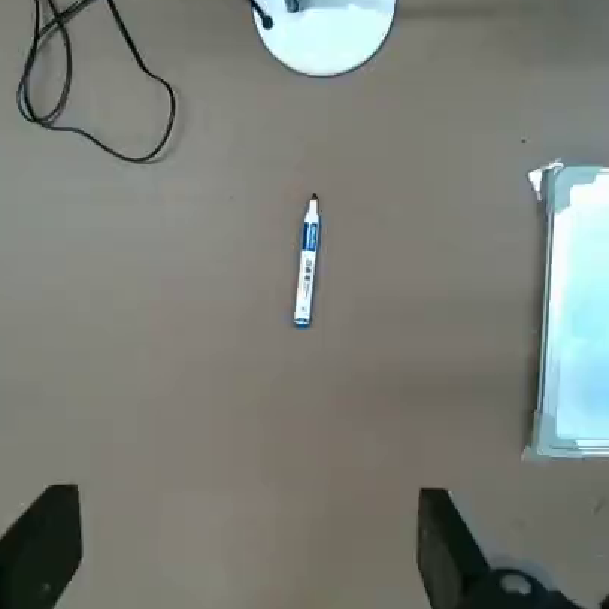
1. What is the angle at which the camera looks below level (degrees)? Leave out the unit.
84
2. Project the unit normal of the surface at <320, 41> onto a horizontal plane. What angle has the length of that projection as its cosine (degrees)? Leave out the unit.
84
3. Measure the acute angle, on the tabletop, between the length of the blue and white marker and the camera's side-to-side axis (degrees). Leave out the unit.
84
